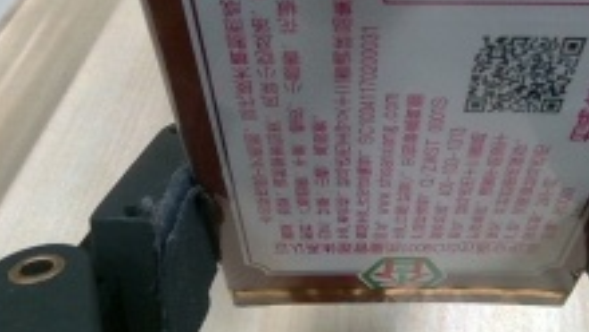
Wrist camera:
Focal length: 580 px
(1) Looking at this photo, what's the depth of the surface at (437, 261) in metres? Round it. Just the number.
Solution: 0.09
(2) what depth is the box at (421, 38) at
Use metres. Round it. Just the number.
Solution: 0.06
(3) If you measured from the camera, how much farther would the surface at (349, 327) be than the surface at (303, 199) in metres? Round it. Just the number.
Solution: 0.07
(4) I want to know how far the surface at (81, 172) is from the camera. Use metres. Round it. Just the number.
Solution: 0.17
(5) Which has the larger distance to the camera, the surface at (547, 282) or the surface at (389, 309)?
Solution: surface at (389, 309)
(6) Give me the direct distance from the surface at (437, 261) to the box at (421, 38). Use metres. Round it. Just the number.
Solution: 0.04
(7) distance from the surface at (349, 327) to the surface at (303, 199) in metres? Round it. Just the number.
Solution: 0.08
